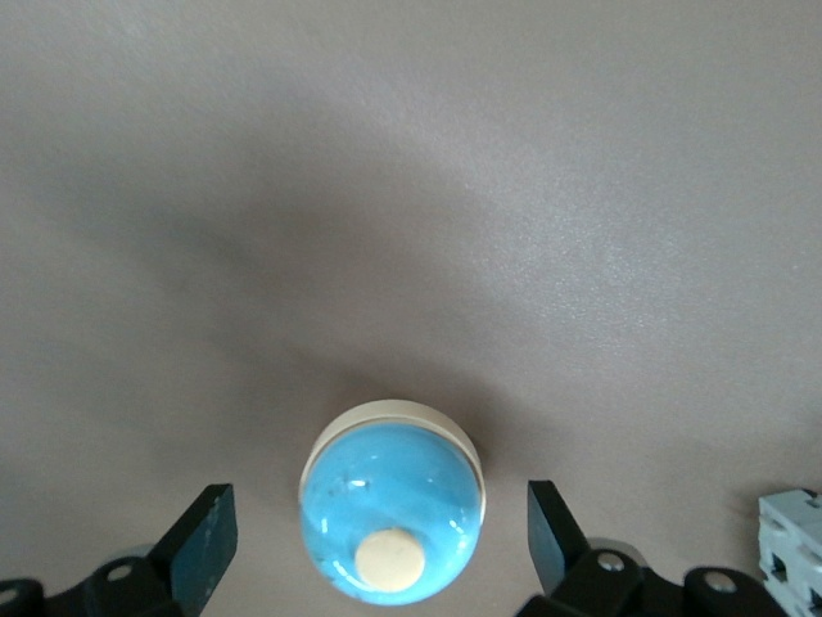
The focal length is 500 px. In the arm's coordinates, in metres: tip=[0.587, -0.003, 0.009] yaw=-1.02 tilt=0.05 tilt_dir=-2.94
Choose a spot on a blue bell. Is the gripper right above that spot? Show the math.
Blue bell: at (393, 501)
Going straight down, the gripper lands at: (381, 491)
Gap right in the picture ~ 0.006 m
Gap up in the picture ~ 0.009 m (measured in the arm's xy plane; from this camera angle, the point appears below the landing spot)
Picture right, in the arm's axes = (cos(yaw), sin(yaw)) = (cos(-1.02), sin(-1.02)) = (0.523, -0.852)
Picture up, in the arm's axes = (-sin(yaw), cos(yaw)) = (0.852, 0.523)
Move = gap right * picture right + gap up * picture up = 0.006 * (0.523, -0.852) + 0.009 * (0.852, 0.523) = (0.011, 0.000) m
New position = tip + move = (0.587, -0.003) + (0.011, 0.000) = (0.598, -0.003) m
Distance to move = sqrt(0.011**2 + 0.000**2) = 0.011 m
Lined up (within 0.02 m)? 0.011 < 0.02, so yes
